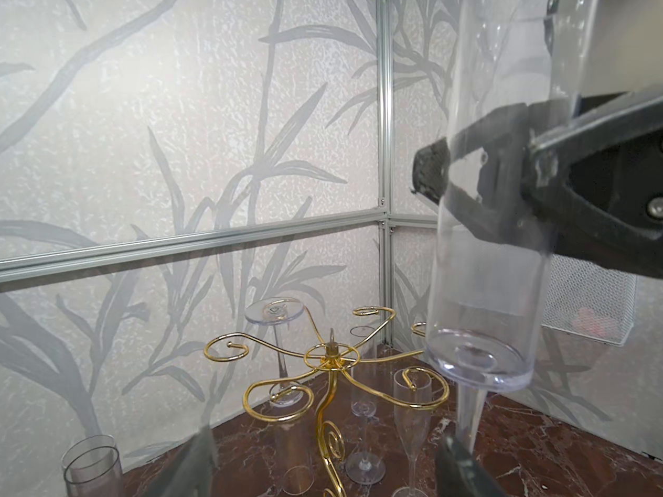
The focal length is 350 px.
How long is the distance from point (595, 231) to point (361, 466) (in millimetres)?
643

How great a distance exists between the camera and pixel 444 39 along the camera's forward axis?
0.901 m

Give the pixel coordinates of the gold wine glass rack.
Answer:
[333, 360]

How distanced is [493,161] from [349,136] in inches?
35.59

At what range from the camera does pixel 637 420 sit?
2.342ft

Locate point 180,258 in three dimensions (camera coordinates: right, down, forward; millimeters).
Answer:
(-311, 19, 717)

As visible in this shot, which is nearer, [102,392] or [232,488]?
[232,488]

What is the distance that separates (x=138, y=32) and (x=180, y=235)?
0.348 m

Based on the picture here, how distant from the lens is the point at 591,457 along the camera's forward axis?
0.646 m

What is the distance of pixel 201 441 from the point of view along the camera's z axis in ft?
0.287

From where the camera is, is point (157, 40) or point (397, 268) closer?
point (157, 40)

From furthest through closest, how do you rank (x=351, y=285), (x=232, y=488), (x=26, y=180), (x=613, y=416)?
(x=351, y=285) → (x=613, y=416) → (x=232, y=488) → (x=26, y=180)

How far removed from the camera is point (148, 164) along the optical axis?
2.162ft

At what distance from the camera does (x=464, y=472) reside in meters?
0.076

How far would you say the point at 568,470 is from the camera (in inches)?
24.40

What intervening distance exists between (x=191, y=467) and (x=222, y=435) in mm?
753

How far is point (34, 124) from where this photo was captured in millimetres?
545

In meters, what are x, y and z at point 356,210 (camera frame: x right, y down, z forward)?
(0.073, -0.103, 1.041)
